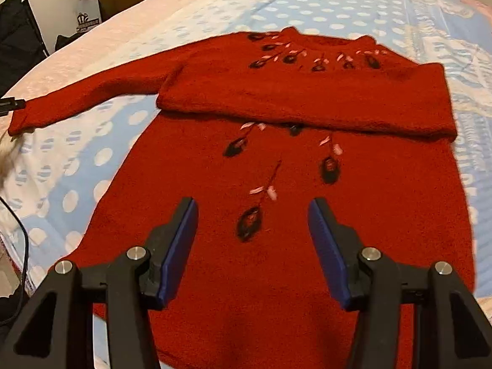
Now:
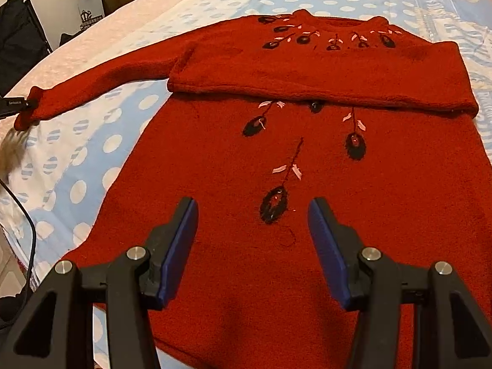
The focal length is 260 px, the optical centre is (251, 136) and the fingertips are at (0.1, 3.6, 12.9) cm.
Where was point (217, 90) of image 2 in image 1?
[203, 110]
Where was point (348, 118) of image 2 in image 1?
[326, 141]
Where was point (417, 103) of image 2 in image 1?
[395, 127]
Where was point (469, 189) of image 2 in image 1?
[439, 215]
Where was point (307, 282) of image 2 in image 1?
[277, 297]
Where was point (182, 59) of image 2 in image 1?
[172, 75]
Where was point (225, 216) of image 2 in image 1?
[205, 233]
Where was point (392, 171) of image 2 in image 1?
[364, 196]
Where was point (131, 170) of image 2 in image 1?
[120, 183]
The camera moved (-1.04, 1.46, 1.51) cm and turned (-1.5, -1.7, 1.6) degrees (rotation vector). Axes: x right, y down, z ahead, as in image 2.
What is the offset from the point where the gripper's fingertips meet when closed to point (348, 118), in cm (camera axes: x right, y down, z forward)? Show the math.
Same point in image 1: (326, 141)
Lens distortion: too large to triangulate
Depth by eye ≈ 24.1 cm
Right of the camera ≈ 9.6 cm
Down from the camera ≈ -1.8 cm
From the fingertips = (right, down, depth) − fingertips = (9.6, -1.8, 24.1) − (0.1, 3.6, 12.9) = (9.5, -5.4, 11.2) cm
Between the fingers? no
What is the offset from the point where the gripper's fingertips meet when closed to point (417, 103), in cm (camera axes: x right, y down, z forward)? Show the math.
Same point in image 1: (395, 127)
Lens distortion: too large to triangulate
Depth by eye ≈ 23.0 cm
Right of the camera ≈ 17.4 cm
Down from the camera ≈ -3.5 cm
From the fingertips = (right, down, depth) − fingertips = (17.4, -3.5, 23.0) − (0.1, 3.6, 12.9) = (17.3, -7.1, 10.1) cm
Between the fingers? no
